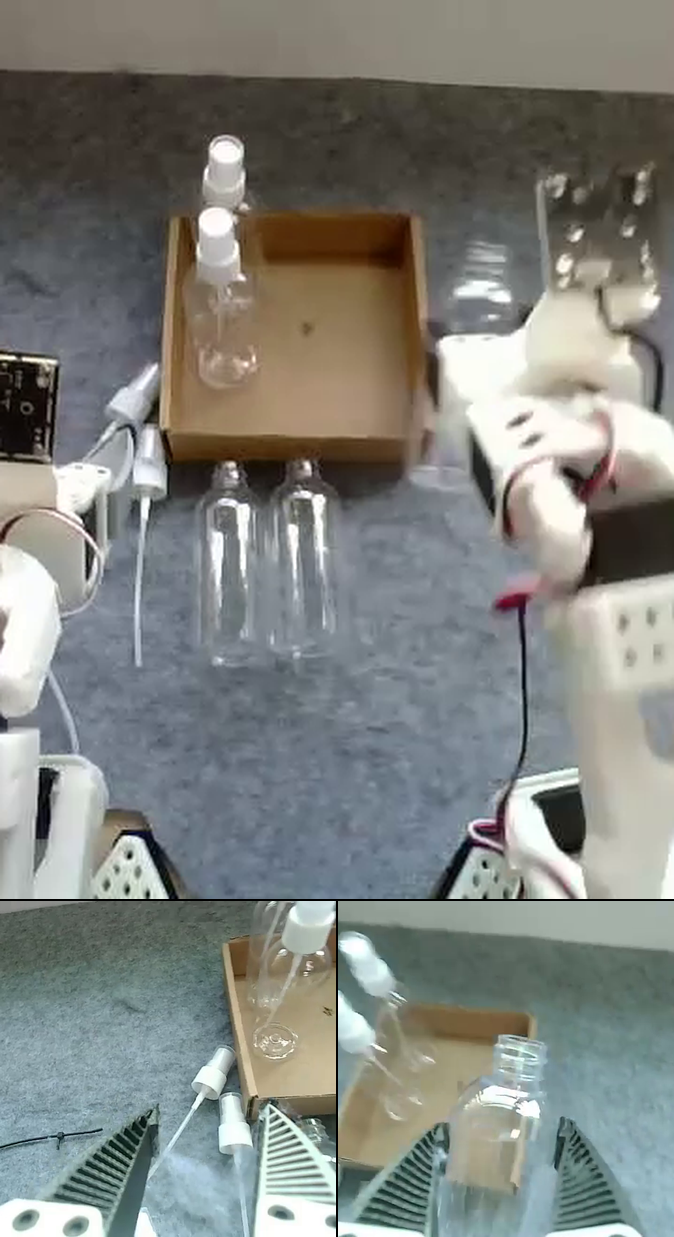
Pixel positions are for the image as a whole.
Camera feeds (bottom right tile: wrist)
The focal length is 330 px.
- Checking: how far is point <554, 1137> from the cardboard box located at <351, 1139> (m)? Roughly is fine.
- 0.23 m.
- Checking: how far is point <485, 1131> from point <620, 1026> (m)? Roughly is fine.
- 0.28 m.
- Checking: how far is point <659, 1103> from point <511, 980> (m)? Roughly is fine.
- 0.21 m.
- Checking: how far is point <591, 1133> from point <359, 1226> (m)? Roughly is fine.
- 0.25 m.
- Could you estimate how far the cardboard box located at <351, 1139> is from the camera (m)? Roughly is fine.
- 0.28 m.
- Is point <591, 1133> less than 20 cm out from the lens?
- Nope.
